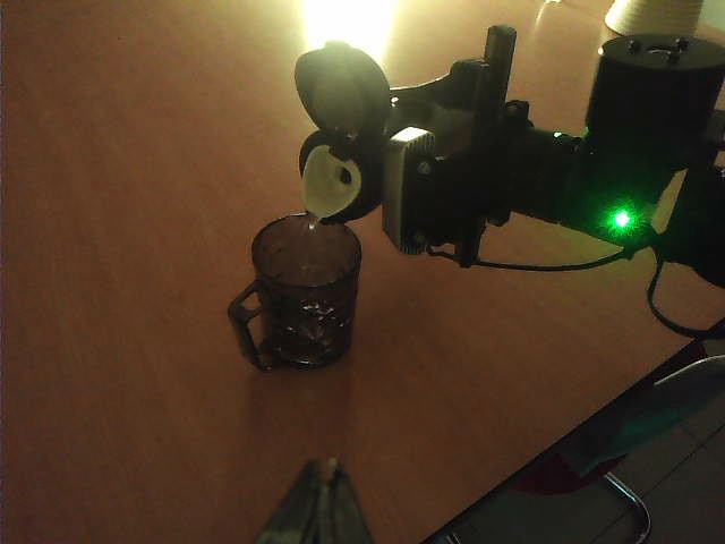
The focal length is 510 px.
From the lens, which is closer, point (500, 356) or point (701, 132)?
point (701, 132)

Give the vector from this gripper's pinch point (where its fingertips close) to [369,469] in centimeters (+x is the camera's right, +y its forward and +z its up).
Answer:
(0.8, 26.2, -9.8)

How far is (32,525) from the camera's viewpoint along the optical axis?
0.317 meters

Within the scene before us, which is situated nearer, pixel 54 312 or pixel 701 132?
pixel 701 132

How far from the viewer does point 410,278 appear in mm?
492

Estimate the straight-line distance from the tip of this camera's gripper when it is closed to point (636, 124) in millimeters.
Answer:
266

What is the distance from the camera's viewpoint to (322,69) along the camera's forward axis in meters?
0.296

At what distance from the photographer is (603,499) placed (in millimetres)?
1176

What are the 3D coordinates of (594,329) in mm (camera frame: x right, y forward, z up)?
(199, 464, -50)

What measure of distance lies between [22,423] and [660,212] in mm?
447

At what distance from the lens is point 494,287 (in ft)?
1.612

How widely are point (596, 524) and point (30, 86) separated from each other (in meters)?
1.328

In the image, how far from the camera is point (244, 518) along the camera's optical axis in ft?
1.079

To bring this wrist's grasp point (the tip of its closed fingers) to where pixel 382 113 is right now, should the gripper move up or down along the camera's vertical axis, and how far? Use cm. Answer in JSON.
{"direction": "up", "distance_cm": 13.2}

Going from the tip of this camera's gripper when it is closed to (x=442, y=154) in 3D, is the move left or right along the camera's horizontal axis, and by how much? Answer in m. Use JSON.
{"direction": "right", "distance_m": 0.054}

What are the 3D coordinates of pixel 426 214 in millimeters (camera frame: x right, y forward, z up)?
(35, 327, 37)

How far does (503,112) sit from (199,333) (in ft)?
0.958

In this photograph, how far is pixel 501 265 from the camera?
50.8cm

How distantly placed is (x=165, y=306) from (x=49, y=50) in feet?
1.935

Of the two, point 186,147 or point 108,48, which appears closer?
point 186,147

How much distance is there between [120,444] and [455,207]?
281 millimetres

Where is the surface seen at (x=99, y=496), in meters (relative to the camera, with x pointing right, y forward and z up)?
(-0.176, 0.333, -0.144)

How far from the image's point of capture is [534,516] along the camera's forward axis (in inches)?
44.95

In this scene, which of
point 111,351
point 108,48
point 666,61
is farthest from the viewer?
point 108,48

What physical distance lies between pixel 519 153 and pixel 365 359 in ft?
0.658

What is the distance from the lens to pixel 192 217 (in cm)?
53.5

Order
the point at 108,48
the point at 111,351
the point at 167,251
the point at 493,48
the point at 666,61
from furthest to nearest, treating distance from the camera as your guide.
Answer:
the point at 108,48 → the point at 167,251 → the point at 111,351 → the point at 493,48 → the point at 666,61
